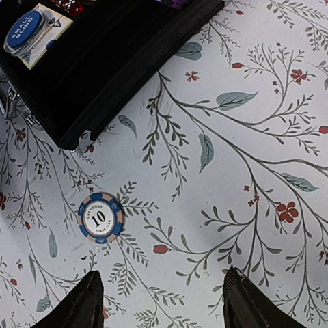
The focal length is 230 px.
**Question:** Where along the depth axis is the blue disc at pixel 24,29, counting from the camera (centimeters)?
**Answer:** approx. 18.6 cm

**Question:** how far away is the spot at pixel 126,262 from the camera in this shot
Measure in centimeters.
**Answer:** approx. 16.5 cm

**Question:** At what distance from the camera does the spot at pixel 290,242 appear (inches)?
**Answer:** approx. 5.5 in

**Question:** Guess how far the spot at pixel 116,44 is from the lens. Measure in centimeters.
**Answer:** approx. 18.2 cm

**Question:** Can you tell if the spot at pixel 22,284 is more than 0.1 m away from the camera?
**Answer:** yes

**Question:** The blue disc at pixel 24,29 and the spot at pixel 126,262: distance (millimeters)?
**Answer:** approx. 248 mm

